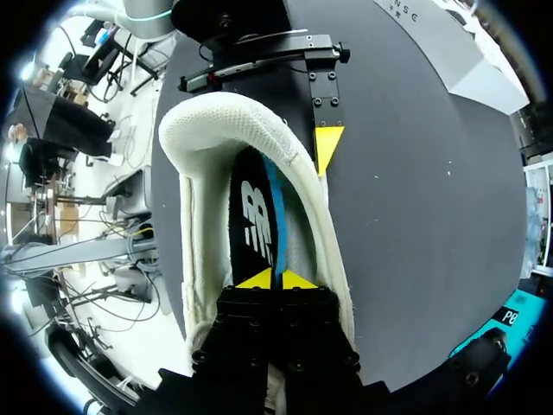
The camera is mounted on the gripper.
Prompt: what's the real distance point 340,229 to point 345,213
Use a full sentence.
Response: A string stretched from point 340,229 to point 345,213 would measure 0.014 metres.

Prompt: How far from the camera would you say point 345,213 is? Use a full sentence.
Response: Point 345,213 has a depth from the camera of 0.152 metres.

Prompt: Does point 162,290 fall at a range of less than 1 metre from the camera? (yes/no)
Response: Yes.

